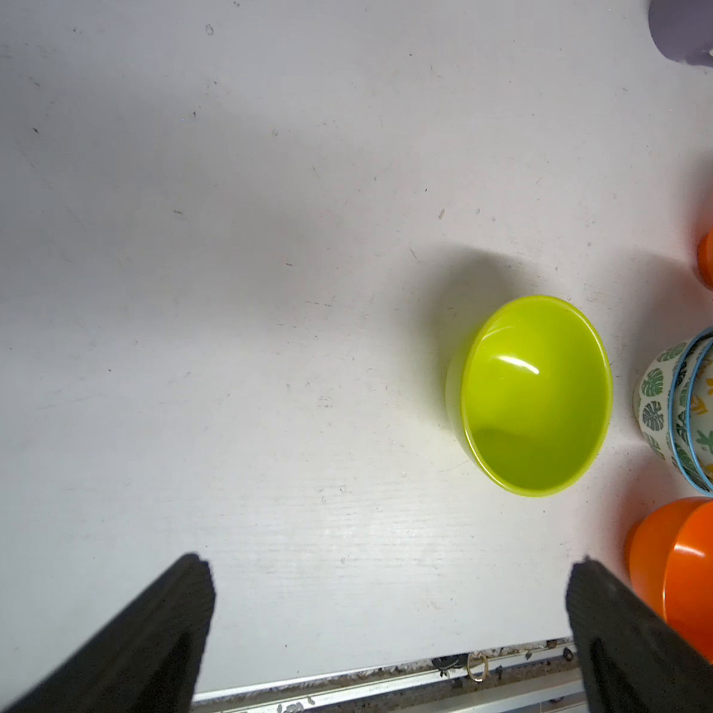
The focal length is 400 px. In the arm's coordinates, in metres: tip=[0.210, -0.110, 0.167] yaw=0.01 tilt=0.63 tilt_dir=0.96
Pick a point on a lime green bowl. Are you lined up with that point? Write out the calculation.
Lime green bowl: at (535, 396)
Where the gripper would land, going straight down: (292, 446)
Error right in the picture ≈ 0.163 m
Error up in the picture ≈ 0.024 m
Picture right, in the arm's axes = (cos(yaw), sin(yaw)) = (cos(0.01), sin(0.01)) = (1.000, 0.010)
Picture up, in the arm's axes = (-sin(yaw), cos(yaw)) = (-0.010, 1.000)
Move = error right * picture right + error up * picture up = 0.163 * (1.000, 0.010) + 0.024 * (-0.010, 1.000) = (0.163, 0.026) m
Target = tip + move = (0.210, -0.110) + (0.163, 0.026) = (0.373, -0.084) m
Distance to move = sqrt(0.163^2 + 0.026^2) = 0.165 m
Lined up (within 0.02 m)? 0.165 >= 0.02, so no
